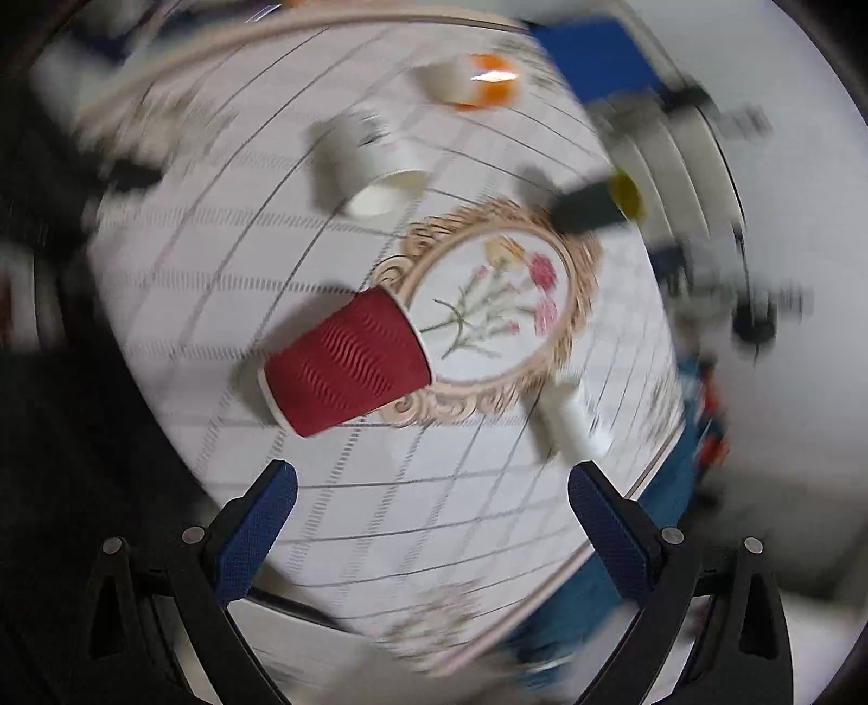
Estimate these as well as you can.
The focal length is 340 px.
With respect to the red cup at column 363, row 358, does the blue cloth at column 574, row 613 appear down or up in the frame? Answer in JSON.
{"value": "down"}
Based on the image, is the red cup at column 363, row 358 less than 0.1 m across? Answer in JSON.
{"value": true}
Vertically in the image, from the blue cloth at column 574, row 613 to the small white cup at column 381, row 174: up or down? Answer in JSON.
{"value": "up"}
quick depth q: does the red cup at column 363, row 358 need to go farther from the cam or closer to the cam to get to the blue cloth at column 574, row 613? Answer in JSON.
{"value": "farther"}
